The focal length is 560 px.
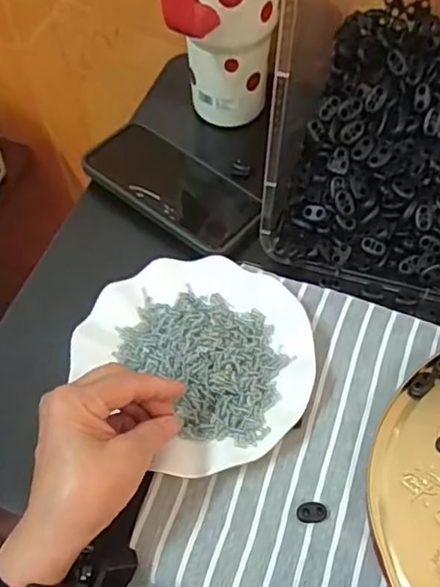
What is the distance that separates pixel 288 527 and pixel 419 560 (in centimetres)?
9.5

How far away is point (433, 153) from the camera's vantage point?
0.484 metres

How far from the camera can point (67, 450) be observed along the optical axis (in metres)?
0.309

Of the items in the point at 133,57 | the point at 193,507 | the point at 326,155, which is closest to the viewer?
the point at 193,507

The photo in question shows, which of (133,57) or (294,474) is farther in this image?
(133,57)

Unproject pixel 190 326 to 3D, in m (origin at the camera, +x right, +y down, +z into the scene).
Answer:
(-0.022, 0.032, 0.447)

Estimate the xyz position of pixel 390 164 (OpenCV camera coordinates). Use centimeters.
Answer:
(13.9, -9.2, 48.9)

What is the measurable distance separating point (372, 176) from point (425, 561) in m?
0.306

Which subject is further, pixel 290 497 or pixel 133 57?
pixel 133 57

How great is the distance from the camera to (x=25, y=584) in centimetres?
29.2

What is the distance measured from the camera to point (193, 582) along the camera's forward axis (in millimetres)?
353

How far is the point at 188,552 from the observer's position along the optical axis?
1.194 ft

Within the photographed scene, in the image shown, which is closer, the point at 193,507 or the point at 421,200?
the point at 193,507

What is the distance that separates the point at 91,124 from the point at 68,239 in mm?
326

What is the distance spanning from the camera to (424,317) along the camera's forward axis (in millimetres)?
472

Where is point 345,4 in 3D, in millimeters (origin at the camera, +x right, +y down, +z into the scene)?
(108, -223, 553)

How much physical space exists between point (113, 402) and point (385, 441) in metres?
0.208

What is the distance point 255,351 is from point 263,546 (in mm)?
152

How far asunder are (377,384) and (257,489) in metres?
0.131

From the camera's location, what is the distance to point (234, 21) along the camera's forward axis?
1.741 feet

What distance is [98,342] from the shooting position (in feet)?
1.478

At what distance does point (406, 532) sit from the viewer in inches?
14.34

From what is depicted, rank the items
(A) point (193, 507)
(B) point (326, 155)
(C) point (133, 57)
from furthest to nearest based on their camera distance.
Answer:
(C) point (133, 57) > (B) point (326, 155) > (A) point (193, 507)
